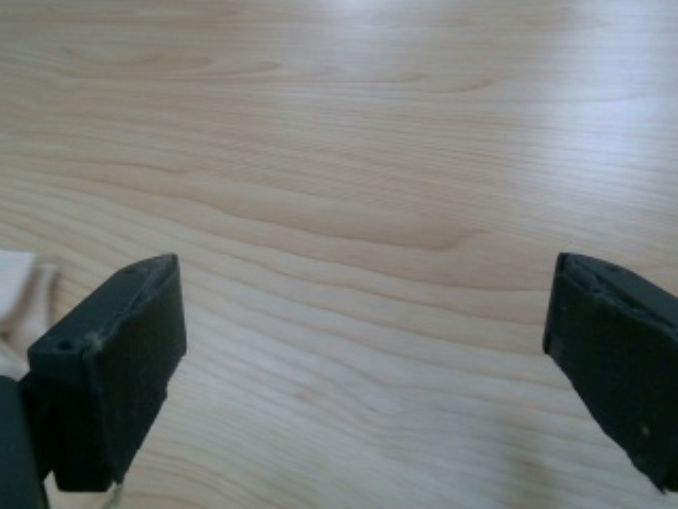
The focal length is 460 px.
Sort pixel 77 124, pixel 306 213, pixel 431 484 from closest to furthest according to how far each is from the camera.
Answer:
1. pixel 431 484
2. pixel 306 213
3. pixel 77 124

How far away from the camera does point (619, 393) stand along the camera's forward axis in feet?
0.248

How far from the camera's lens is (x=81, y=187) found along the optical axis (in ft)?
0.723

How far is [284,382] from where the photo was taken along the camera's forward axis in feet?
0.462

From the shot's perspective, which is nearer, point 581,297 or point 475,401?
point 581,297

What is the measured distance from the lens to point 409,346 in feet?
0.467

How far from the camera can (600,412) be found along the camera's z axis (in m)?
0.080

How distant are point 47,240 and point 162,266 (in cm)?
14.5

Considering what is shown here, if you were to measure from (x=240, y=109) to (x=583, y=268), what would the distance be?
200 mm

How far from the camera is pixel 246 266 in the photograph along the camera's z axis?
17.3 centimetres

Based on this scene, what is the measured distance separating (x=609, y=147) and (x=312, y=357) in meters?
0.143

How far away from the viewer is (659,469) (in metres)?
0.068

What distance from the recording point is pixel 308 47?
274 mm

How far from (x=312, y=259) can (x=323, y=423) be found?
6.0 cm

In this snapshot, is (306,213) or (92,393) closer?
(92,393)

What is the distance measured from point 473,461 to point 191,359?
0.091m

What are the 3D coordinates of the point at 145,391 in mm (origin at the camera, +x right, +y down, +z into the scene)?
(-33, 23, 78)

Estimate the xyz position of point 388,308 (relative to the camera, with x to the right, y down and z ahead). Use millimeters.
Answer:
(16, 18, 152)

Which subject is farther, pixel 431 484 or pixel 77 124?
pixel 77 124

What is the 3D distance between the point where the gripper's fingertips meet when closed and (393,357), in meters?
0.039

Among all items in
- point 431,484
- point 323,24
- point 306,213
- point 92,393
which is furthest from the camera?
point 323,24

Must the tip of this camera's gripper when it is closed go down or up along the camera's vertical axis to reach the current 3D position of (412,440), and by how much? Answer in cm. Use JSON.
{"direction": "down", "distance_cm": 4.4}

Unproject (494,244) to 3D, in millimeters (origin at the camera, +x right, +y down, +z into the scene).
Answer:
(54, -3, 162)

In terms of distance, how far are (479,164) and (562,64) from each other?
0.083 metres

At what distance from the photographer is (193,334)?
0.515 ft

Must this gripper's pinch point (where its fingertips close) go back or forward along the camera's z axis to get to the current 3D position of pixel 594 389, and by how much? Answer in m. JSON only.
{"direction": "back", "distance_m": 0.031}

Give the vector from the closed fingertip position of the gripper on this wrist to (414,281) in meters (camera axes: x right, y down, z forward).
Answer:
(0.019, 0.003, 0.045)
